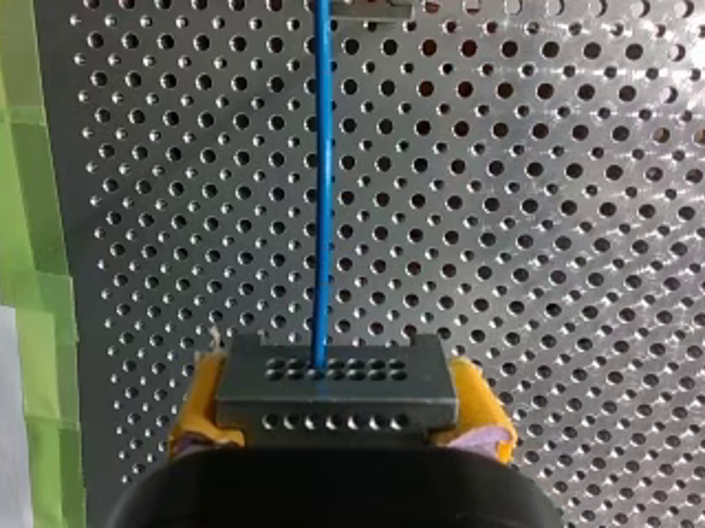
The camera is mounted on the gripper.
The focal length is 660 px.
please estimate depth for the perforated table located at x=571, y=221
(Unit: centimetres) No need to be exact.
37 centimetres from the camera.
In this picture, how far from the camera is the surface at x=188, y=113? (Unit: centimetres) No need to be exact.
Maybe 37 centimetres.
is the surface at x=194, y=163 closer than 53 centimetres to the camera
yes
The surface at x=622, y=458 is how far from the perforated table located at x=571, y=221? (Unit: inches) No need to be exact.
~6 inches
